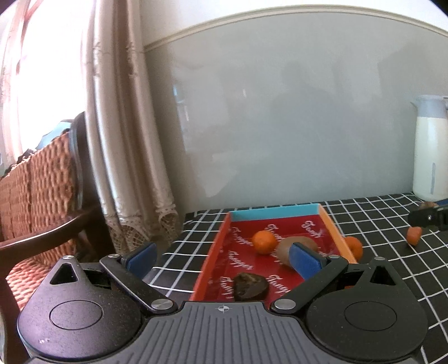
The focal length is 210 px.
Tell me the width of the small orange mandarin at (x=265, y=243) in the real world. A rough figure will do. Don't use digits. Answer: four centimetres
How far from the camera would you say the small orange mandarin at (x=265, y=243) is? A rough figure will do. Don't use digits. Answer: thirty-one centimetres
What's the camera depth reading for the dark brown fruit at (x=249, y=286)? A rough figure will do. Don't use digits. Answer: twenty-three centimetres
